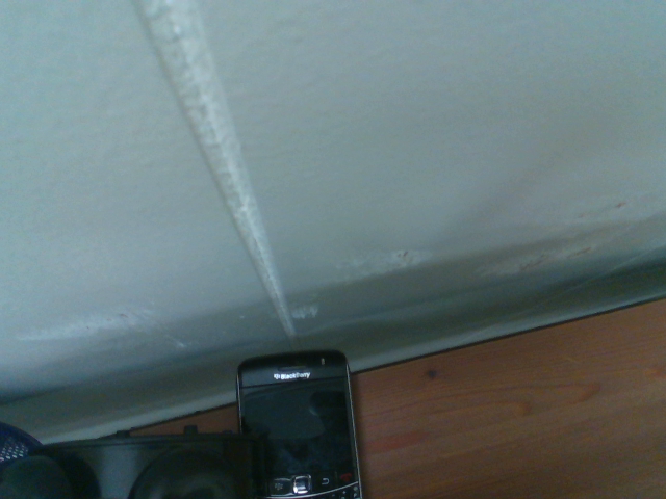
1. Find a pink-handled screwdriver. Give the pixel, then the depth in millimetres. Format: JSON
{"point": null, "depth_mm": null}
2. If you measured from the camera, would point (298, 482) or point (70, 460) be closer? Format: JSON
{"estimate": "point (70, 460)"}
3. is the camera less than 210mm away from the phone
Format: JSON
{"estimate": false}
